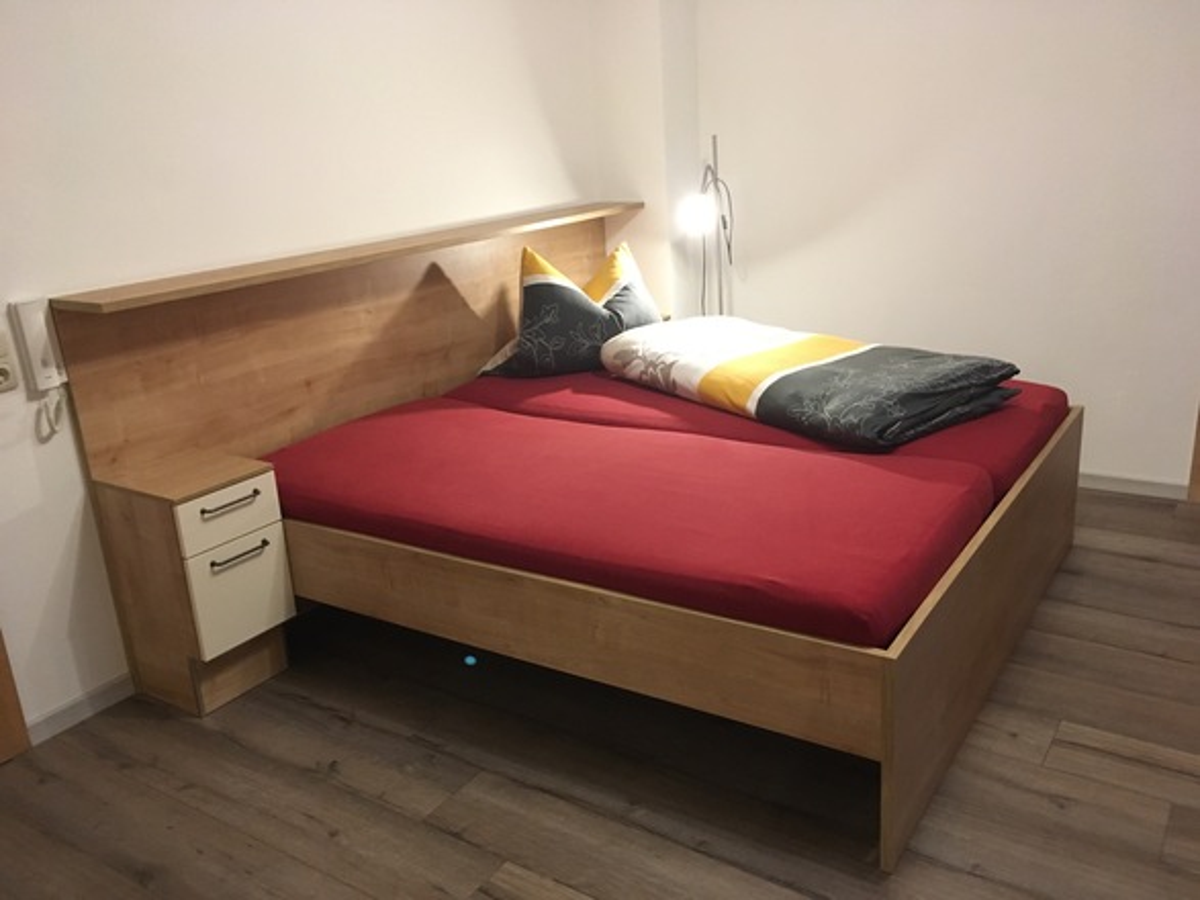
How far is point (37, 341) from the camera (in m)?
2.504
